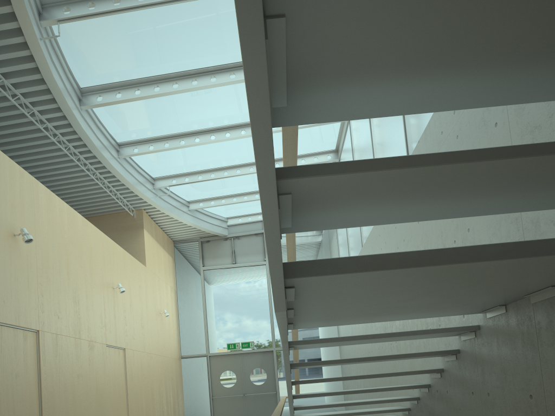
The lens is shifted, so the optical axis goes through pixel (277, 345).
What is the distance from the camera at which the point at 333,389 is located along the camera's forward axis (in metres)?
13.5

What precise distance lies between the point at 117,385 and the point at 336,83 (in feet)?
26.8

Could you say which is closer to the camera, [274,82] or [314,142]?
[274,82]

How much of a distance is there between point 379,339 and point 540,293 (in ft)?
4.29

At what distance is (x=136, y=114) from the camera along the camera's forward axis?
26.3 feet

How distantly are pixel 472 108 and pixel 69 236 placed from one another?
271 inches

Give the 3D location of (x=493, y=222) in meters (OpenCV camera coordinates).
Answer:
(1.52, -0.87, 3.24)

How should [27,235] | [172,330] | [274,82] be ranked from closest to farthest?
1. [274,82]
2. [27,235]
3. [172,330]

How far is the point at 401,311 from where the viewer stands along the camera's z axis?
3071 mm

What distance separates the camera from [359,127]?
791 cm

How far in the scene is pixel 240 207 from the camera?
13281mm

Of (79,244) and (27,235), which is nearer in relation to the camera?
(27,235)

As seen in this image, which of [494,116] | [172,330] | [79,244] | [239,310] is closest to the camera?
[494,116]

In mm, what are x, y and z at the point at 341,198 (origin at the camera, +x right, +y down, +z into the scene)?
(208, -480, 1500)

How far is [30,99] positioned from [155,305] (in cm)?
554

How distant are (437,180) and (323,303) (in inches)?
44.2

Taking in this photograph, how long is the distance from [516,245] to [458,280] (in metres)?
0.37

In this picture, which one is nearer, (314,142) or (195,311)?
(314,142)

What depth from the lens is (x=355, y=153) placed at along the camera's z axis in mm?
8472

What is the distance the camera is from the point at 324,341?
3649 mm

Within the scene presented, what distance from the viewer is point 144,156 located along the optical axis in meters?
9.52

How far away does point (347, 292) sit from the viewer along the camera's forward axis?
2.23m

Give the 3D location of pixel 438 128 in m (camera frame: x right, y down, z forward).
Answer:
(1.45, -1.95, 4.14)
